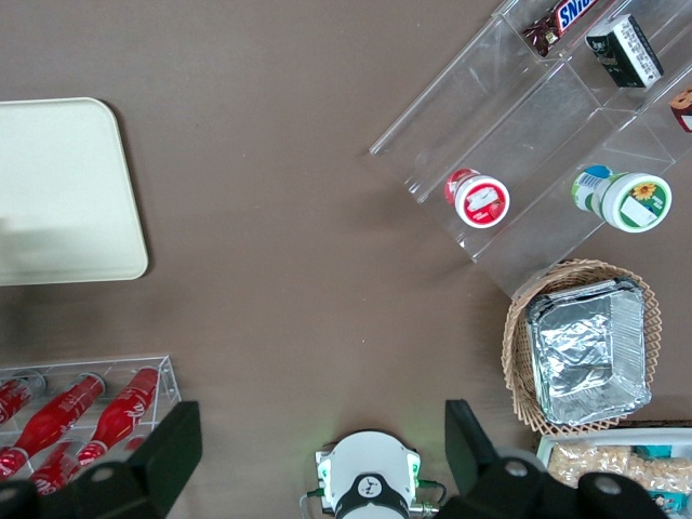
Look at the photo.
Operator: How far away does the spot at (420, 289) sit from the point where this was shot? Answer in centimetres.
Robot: about 65.8 cm
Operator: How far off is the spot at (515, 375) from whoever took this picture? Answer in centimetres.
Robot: about 64.7 cm
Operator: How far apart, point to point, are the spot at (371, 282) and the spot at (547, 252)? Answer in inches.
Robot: about 9.8 in
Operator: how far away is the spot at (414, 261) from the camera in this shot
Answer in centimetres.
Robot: about 64.2 cm
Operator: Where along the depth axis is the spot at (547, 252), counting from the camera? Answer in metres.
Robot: about 0.577 m
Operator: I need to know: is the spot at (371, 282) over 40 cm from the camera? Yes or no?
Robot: yes
